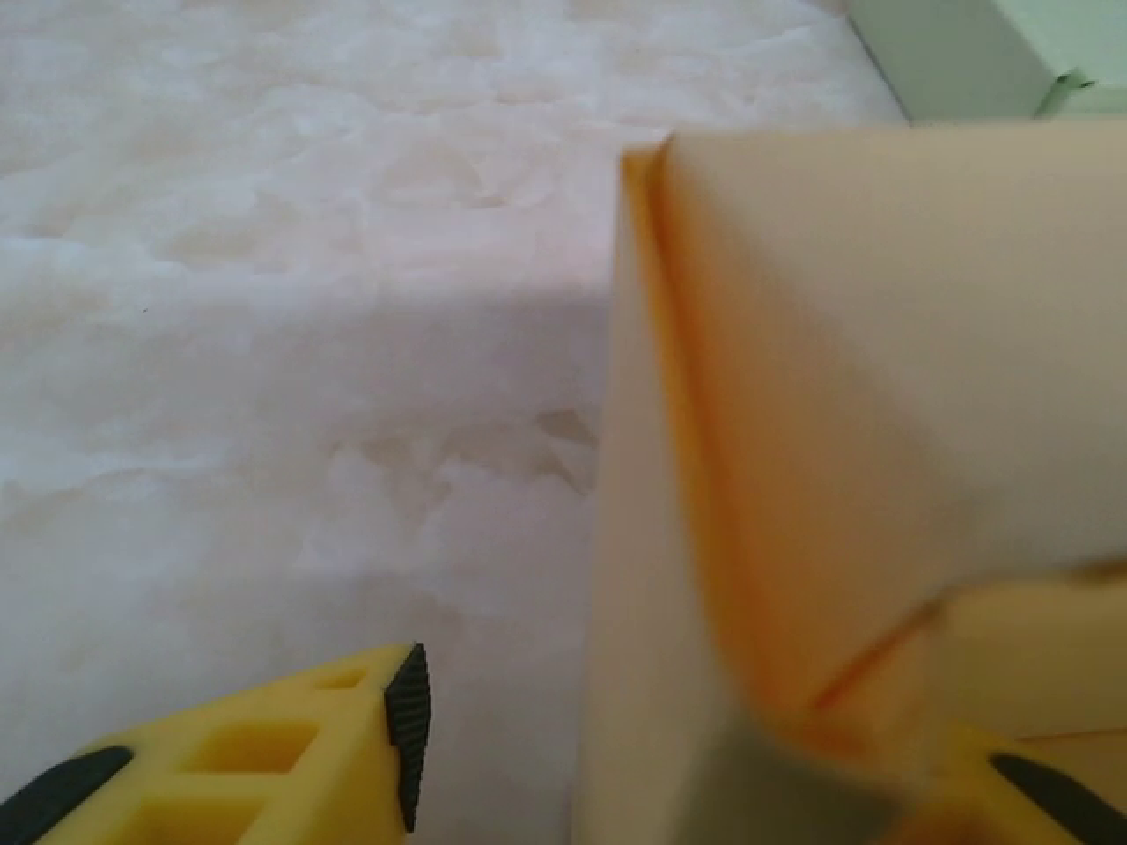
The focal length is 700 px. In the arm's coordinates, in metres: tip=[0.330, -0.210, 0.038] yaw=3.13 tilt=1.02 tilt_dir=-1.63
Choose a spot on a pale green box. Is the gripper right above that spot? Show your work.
Pale green box: pixel (960, 60)
Spot straight below the gripper: (545, 716)
Error right in the picture ≈ 0.105 m
Error up in the picture ≈ 0.156 m
Picture right, in the arm's axes = (cos(yaw), sin(yaw)) = (cos(3.13), sin(3.13)) = (-1.000, 0.012)
Picture up, in the arm's axes = (-sin(yaw), cos(yaw)) = (-0.012, -1.000)
Move = error right × picture right + error up × picture up = 0.105 × (-1.000, 0.012) + 0.156 × (-0.012, -1.000) = (-0.107, -0.155) m
Goal = tip + move = (0.330, -0.210) + (-0.107, -0.155) = (0.223, -0.365) m
Distance to move = √((-0.107)² + (-0.155)²) = 0.188 m
Lined up (within 0.02 m)? 0.188 ≥ 0.02, so no
